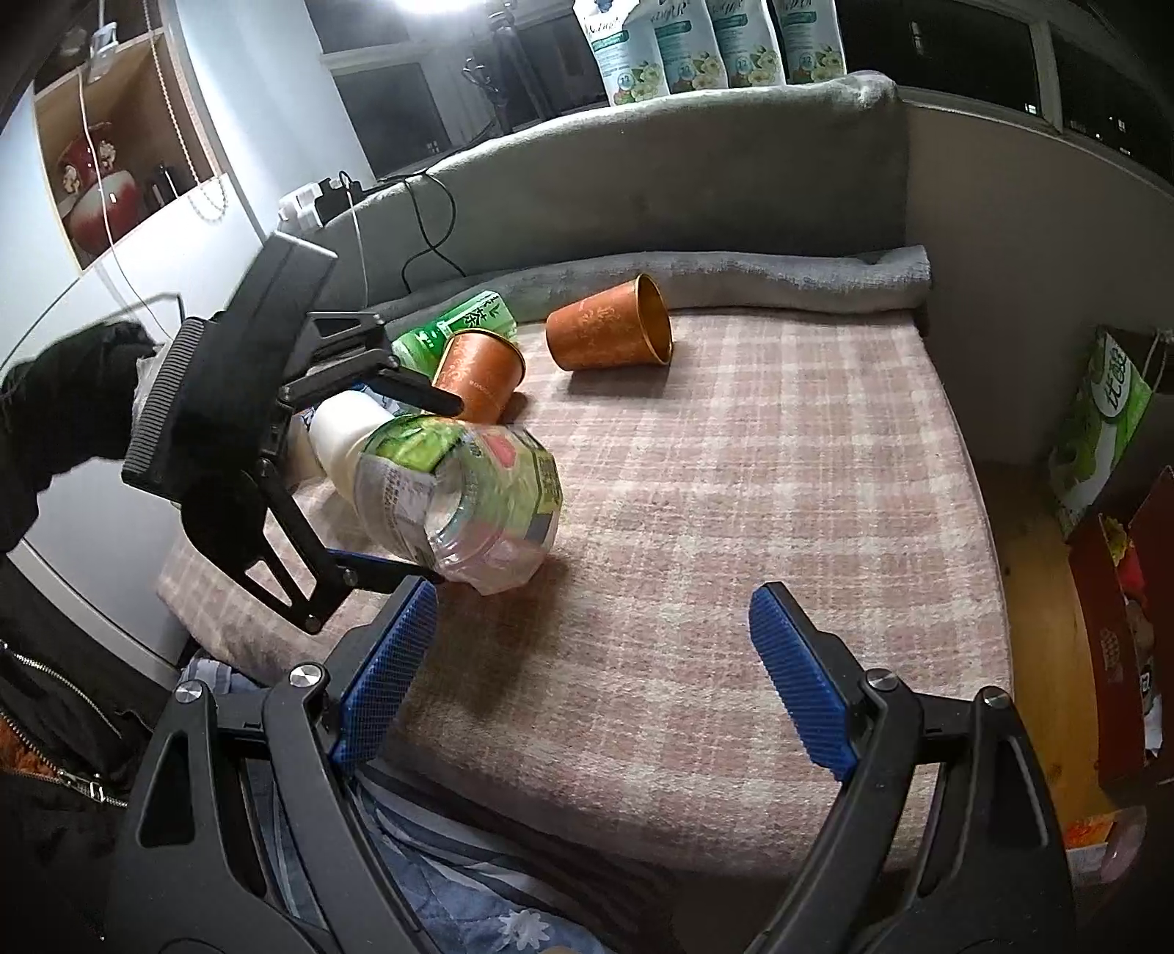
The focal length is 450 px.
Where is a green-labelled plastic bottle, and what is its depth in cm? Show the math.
Pixel: (470, 500)
Opposite edges: (441, 576), (468, 422)
Span in pixels = sqrt((468 - 441)^2 + (576 - 422)^2) = 156 px
True span ≈ 6.8 cm
Distance from the camera = focal length * true span / span in pixels = 450 * 6.8 / 156 = 19.6 cm
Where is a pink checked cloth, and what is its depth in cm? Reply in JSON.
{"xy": [771, 470], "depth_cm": 24.6}
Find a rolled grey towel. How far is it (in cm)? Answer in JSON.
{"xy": [734, 283], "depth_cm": 35.2}
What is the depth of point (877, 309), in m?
0.304
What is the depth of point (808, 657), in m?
0.078
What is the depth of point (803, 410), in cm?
27.0
